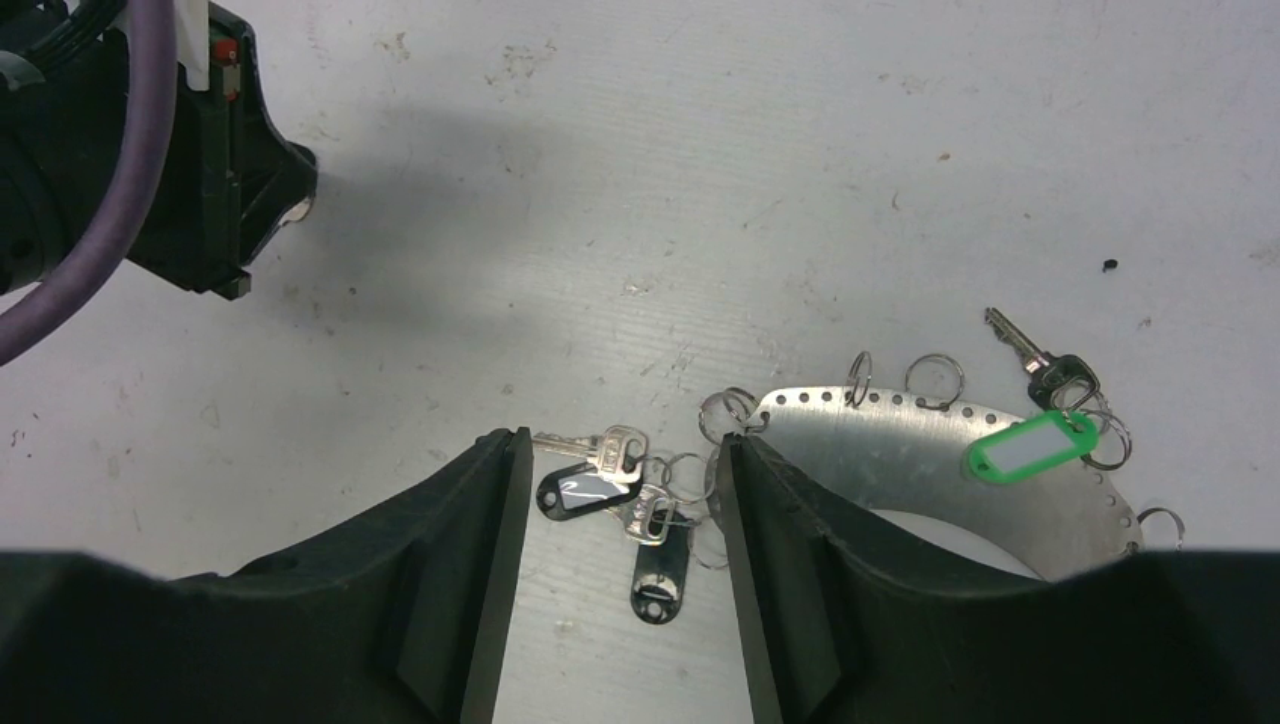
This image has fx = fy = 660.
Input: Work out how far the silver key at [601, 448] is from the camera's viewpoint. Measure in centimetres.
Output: Estimated at 29 centimetres.
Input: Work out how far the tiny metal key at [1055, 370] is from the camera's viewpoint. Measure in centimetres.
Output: Estimated at 27 centimetres.
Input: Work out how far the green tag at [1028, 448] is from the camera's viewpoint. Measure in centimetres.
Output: Estimated at 26 centimetres.
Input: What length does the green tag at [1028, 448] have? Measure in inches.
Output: My estimate is 2 inches.
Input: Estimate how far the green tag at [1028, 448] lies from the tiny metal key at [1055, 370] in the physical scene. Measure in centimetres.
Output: Roughly 4 centimetres.
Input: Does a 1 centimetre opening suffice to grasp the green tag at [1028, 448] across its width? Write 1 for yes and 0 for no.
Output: 0
